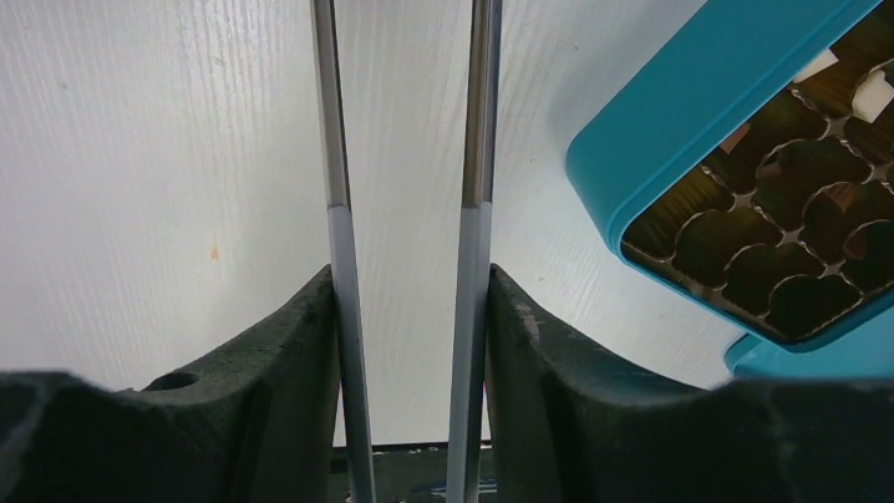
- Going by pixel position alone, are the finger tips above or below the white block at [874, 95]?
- below
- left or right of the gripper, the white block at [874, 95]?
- right
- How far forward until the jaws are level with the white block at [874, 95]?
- approximately 9.2 centimeters
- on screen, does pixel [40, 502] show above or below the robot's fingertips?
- below
